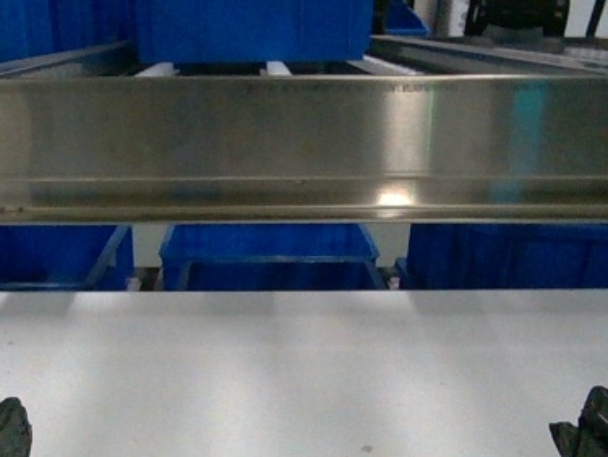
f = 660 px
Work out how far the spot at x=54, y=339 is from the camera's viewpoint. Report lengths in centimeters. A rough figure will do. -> Its depth is about 46 cm.
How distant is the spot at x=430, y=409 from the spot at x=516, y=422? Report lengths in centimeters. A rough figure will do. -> Somewhere around 5 cm.
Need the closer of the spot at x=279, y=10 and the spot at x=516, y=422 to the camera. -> The spot at x=516, y=422, it seems.
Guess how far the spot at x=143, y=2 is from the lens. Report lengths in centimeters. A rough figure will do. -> 88 cm.
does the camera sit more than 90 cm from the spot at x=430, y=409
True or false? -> false
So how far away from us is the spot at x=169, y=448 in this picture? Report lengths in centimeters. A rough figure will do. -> Around 37 cm.
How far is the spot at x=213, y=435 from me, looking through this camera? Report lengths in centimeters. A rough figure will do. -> About 38 cm.
